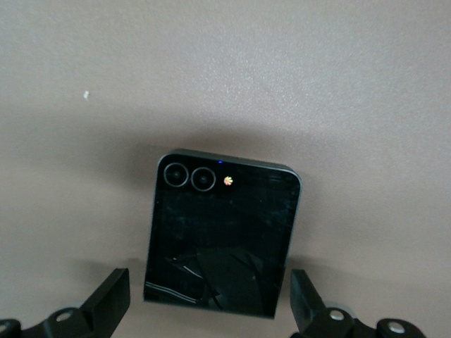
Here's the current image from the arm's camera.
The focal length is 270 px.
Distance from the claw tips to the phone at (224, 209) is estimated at 5.3cm.
